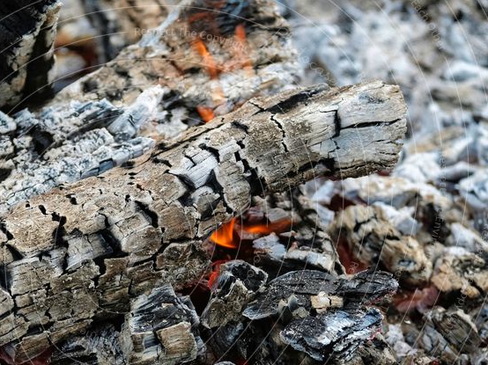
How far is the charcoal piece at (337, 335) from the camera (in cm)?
148.1
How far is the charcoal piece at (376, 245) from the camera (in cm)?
160.3
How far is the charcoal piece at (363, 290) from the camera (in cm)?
151.8
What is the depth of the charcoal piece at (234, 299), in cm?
151.4
